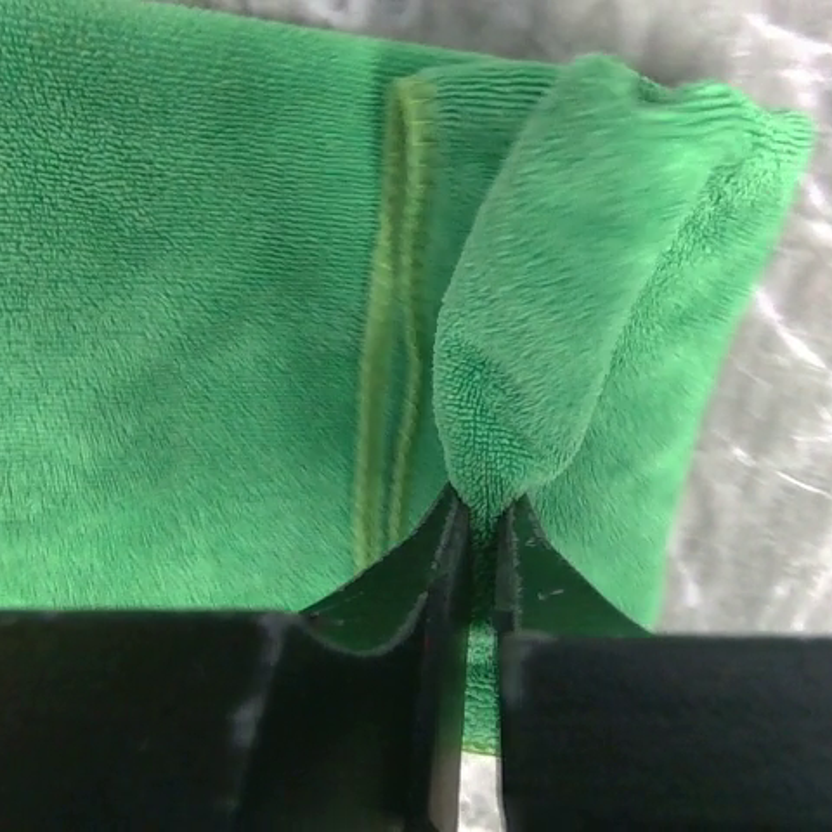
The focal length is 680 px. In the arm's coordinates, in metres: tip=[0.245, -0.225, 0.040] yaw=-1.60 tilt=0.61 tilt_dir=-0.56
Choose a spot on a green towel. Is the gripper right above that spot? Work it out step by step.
Green towel: pixel (299, 276)
Going straight down, the gripper lands at: (462, 457)
Gap right in the image ≈ -0.035 m
Gap up in the image ≈ 0.047 m
Image right, in the arm's axes = (cos(yaw), sin(yaw)) = (cos(-1.60), sin(-1.60)) = (-0.029, -1.000)
Image up, in the arm's axes = (-sin(yaw), cos(yaw)) = (1.000, -0.029)
Move = gap right × image right + gap up × image up = -0.035 × (-0.029, -1.000) + 0.047 × (1.000, -0.029) = (0.048, 0.034) m
Goal = tip + move = (0.245, -0.225) + (0.048, 0.034) = (0.293, -0.191) m
Length of the move = √(0.048² + 0.034²) = 0.059 m
Lined up (within 0.02 m)? 0.059 ≥ 0.02, so no
